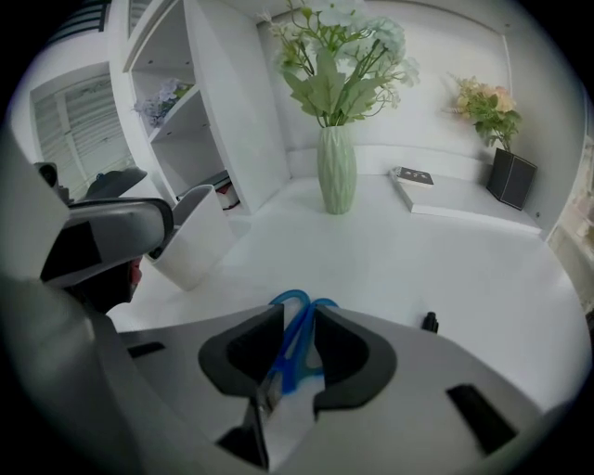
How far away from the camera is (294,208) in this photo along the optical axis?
0.870 ft

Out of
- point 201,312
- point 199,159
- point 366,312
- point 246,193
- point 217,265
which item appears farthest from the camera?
point 199,159

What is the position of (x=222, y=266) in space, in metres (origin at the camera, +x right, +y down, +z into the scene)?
(-0.108, 0.042, 0.178)

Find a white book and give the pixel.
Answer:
(436,197)

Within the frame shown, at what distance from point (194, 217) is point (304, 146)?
13.99 inches

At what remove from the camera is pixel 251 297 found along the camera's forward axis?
136 mm

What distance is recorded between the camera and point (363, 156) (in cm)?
32.7

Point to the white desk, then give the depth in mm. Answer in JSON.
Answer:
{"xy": [398, 270], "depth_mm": 127}

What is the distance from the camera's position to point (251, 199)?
270mm

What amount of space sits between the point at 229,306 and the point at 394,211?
26.8cm

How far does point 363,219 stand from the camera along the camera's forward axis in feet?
0.66

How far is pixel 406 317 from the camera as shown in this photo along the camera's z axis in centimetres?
9.2

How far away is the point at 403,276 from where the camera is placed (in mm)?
121

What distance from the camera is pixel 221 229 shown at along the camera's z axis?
18.7 centimetres

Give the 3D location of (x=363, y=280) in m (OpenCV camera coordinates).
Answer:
(0.062, 0.044, 0.129)

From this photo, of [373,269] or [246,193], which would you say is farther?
[246,193]

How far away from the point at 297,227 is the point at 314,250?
0.189 feet

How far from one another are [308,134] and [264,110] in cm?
13.4
